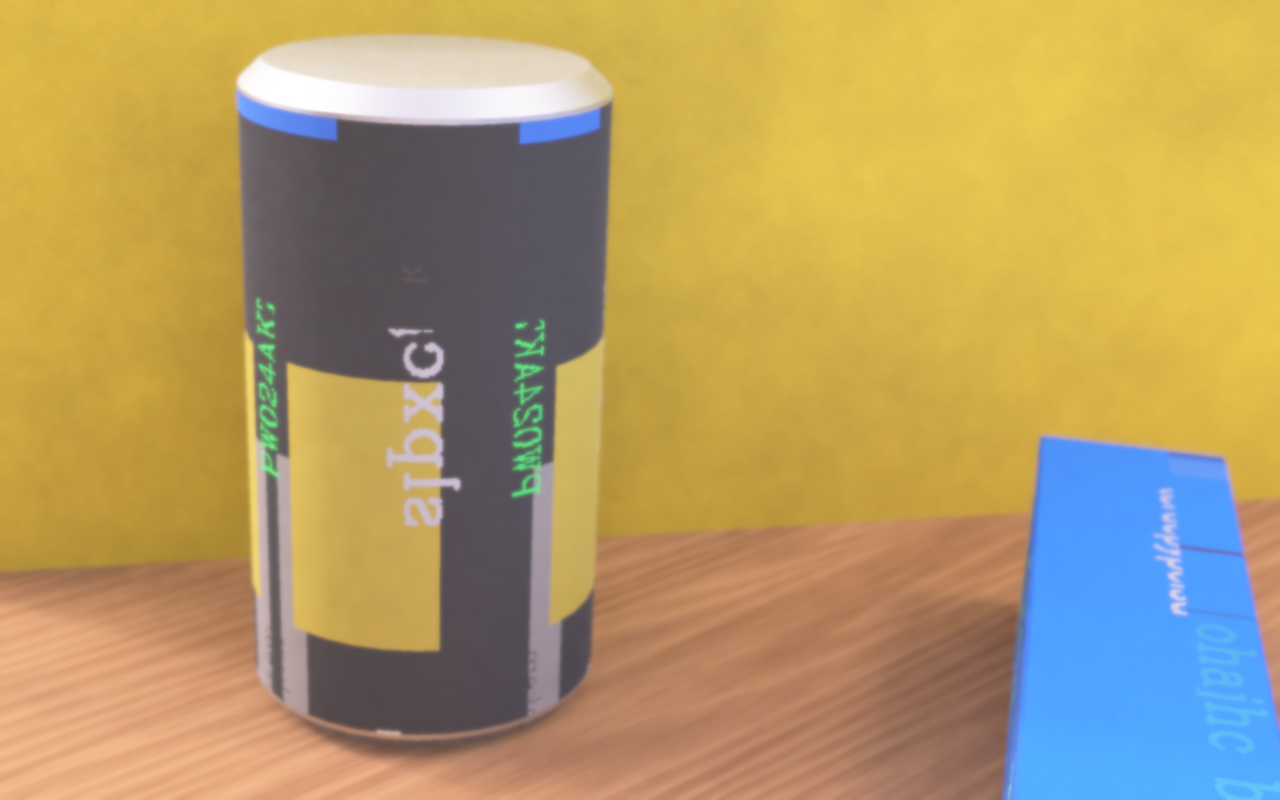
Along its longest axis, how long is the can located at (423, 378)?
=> about 13.2 cm
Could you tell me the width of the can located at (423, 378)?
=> about 6.4 cm
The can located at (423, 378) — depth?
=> about 30.5 cm
